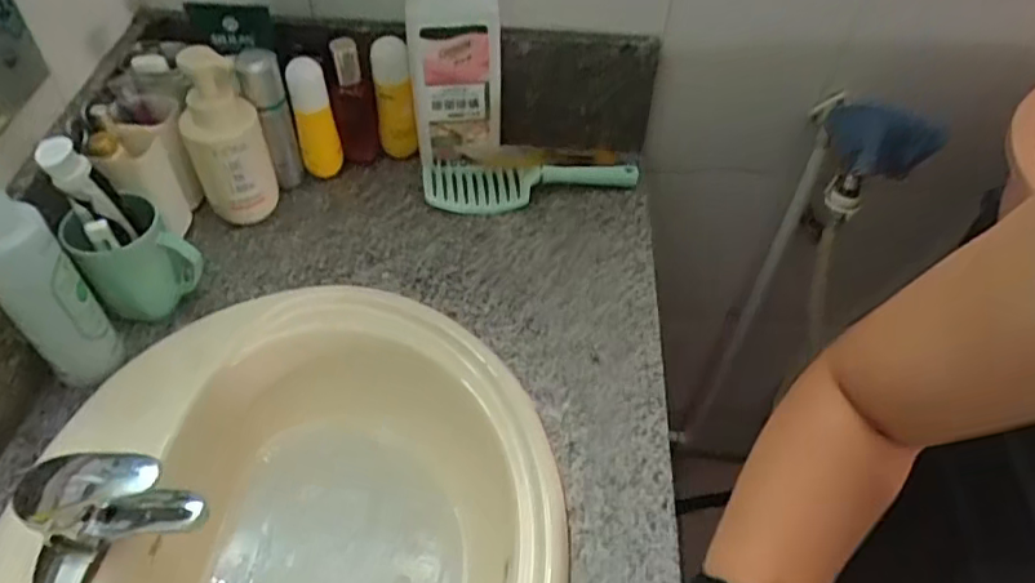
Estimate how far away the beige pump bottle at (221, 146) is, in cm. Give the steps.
Opposite edges: (193, 45), (252, 225)
Physical span ≈ 20.1 cm
Apparent span = √((252 - 193)² + (225 - 45)²) = 189 px
Focal length ≈ 730 px
Depth = focal length × physical span / apparent span = 730 × 20.1 / 189 = 77.6 cm
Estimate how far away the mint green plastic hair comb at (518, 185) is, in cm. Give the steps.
Opposite edges: (423, 184), (636, 185)
Physical span ≈ 25.0 cm
Apparent span = √((636 - 423)² + (185 - 184)²) = 213 px
Depth = focal length × physical span / apparent span = 730 × 25.0 / 213 = 85.7 cm
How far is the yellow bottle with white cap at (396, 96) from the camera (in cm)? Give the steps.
Opposite edges: (386, 35), (402, 158)
Physical span ≈ 14.8 cm
Apparent span = √((402 - 386)² + (158 - 35)²) = 124 px
Depth = focal length × physical span / apparent span = 730 × 14.8 / 124 = 87.1 cm
